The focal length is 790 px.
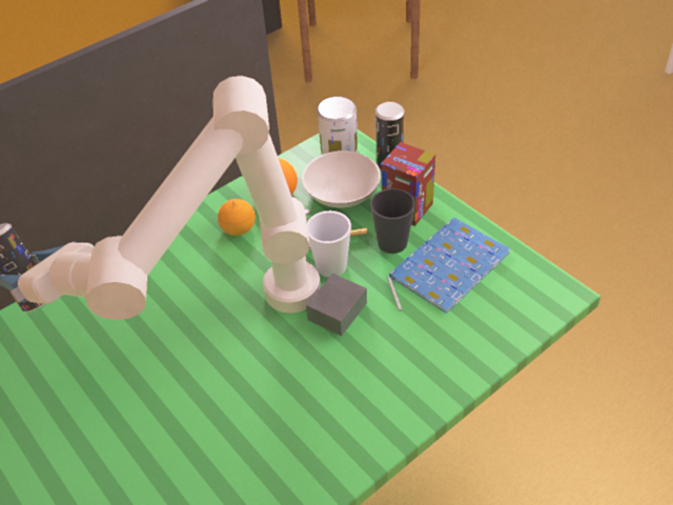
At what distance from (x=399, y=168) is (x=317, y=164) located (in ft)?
0.69

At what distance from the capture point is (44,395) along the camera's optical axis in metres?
1.20

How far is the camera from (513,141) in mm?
2544

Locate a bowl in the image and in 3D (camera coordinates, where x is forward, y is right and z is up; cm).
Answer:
(341, 178), at (150.7, 0.9, 14.2)

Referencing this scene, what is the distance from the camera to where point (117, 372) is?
4.022ft

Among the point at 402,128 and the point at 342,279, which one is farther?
the point at 402,128

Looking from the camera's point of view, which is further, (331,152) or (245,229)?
(331,152)

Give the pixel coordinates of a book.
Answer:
[449,264]

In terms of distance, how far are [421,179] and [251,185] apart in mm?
357

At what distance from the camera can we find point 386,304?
4.242ft

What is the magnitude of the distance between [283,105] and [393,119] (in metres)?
1.38

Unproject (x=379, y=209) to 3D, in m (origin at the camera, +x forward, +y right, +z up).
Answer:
(1.358, 0.074, 0.074)

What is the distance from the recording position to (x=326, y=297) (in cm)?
125.9

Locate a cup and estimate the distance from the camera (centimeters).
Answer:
(331, 251), 128.2 centimeters

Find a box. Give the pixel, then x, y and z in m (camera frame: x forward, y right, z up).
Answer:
(337, 304), at (1.247, 0.001, -0.083)

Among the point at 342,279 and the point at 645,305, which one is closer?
the point at 342,279

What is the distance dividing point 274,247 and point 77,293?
29.8 cm

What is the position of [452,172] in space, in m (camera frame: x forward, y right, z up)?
(2.457, 0.364, 0.252)

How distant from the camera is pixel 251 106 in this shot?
100.9cm

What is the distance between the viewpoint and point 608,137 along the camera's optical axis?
2.54 metres

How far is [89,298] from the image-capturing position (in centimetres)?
95.3
